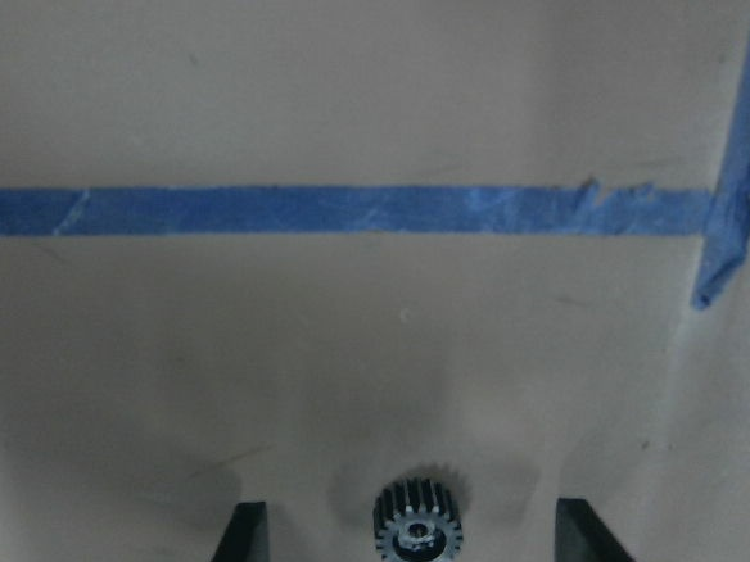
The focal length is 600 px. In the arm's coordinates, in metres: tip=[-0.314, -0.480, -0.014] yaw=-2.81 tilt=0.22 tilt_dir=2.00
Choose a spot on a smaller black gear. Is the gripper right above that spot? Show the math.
Smaller black gear: pixel (418, 526)
Spot straight below the gripper: (409, 523)
Gap right in the picture ≈ 0.001 m
Gap up in the picture ≈ 0.006 m
Picture right, in the arm's axes = (cos(yaw), sin(yaw)) = (cos(-2.81), sin(-2.81)) = (-0.946, -0.326)
Picture up, in the arm's axes = (-sin(yaw), cos(yaw)) = (0.326, -0.946)
Move = gap right × picture right + gap up × picture up = 0.001 × (-0.946, -0.326) + 0.006 × (0.326, -0.946) = (0.001, -0.006) m
Target = tip + move = (-0.314, -0.480) + (0.001, -0.006) = (-0.313, -0.486) m
Distance to move = √(0.001² + (-0.006)²) = 0.006 m
Lined up (within 0.02 m)? 0.006 < 0.02, so yes
